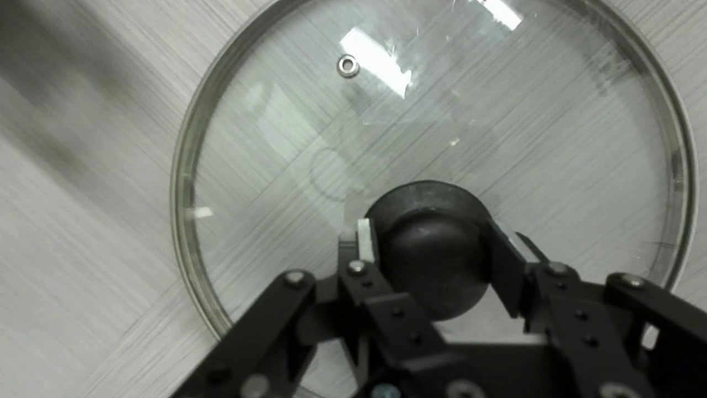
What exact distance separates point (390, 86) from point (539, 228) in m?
0.104

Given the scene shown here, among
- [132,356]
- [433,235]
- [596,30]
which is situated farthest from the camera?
[132,356]

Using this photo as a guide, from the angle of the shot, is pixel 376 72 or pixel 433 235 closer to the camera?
pixel 433 235

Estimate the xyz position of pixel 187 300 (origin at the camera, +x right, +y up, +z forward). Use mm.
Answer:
(-99, -59, 238)

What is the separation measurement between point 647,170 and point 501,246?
0.331ft

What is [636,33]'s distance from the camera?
0.174 meters

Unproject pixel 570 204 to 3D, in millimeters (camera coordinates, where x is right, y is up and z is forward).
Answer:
(107, -2, 203)

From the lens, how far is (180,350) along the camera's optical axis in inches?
9.76

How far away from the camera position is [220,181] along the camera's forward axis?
0.215 m

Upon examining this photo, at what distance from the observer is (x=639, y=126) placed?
0.190m

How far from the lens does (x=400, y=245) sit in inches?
6.16

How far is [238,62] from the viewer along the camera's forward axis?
0.196 meters

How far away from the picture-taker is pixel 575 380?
0.076 metres

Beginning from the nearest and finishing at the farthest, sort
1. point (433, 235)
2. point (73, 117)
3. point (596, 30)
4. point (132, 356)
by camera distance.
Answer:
point (433, 235)
point (596, 30)
point (73, 117)
point (132, 356)

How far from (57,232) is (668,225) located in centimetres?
32.6

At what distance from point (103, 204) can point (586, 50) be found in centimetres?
25.7

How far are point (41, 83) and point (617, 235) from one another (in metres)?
0.304

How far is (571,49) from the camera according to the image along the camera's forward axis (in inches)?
7.23

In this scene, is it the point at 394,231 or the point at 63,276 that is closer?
the point at 394,231

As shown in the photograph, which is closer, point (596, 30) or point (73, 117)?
point (596, 30)

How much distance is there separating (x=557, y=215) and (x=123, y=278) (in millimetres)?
243

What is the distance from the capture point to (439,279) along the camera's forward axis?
0.513ft

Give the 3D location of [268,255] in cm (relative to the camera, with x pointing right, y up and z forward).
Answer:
(-4.8, -3.0, 22.4)
